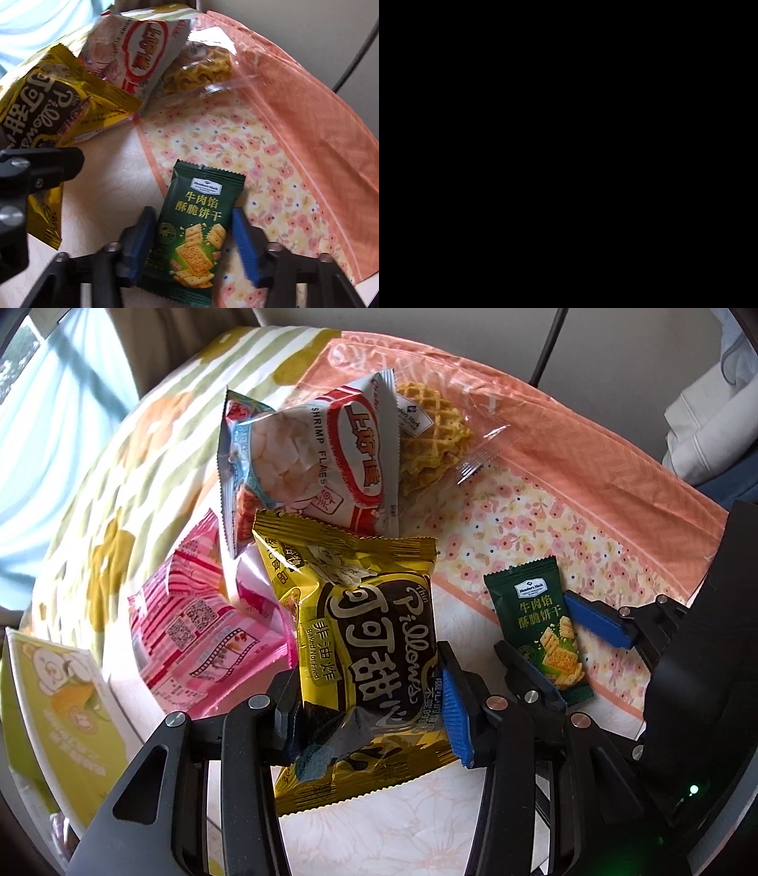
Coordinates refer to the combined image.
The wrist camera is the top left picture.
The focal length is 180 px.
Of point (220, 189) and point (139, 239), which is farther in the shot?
point (220, 189)

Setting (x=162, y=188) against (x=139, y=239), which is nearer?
(x=139, y=239)

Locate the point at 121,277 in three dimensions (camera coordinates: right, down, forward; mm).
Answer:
(-28, 50, 59)

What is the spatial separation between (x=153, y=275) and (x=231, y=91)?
19.7cm

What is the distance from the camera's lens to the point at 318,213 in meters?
0.126

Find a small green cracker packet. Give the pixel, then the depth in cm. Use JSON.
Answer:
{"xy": [192, 242], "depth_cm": 10.3}

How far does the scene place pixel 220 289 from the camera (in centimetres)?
10.3

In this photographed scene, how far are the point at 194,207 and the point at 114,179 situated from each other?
0.248 ft

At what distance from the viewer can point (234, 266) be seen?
0.111 m

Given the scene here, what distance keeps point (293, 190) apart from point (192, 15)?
851 mm

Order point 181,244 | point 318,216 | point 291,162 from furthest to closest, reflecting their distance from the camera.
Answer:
point 291,162 > point 318,216 > point 181,244

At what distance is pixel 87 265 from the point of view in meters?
0.061

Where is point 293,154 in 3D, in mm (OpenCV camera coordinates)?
(99, 0, 156)

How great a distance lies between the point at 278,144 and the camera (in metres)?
0.163

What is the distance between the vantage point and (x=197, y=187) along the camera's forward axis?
12.1 cm

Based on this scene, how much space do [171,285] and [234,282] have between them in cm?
4.6

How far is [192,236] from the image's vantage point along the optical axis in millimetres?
105

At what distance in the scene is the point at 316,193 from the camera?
0.135 m
